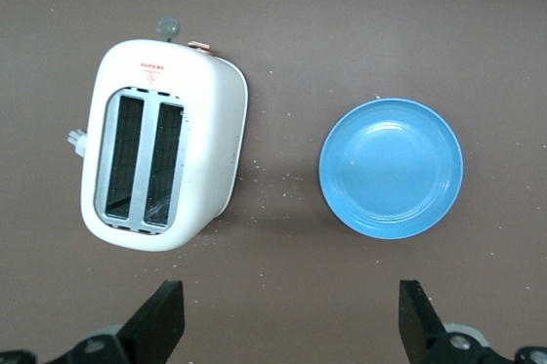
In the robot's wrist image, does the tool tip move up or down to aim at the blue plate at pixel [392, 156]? up
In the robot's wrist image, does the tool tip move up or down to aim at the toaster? up
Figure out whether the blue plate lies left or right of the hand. right
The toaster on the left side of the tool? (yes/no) yes
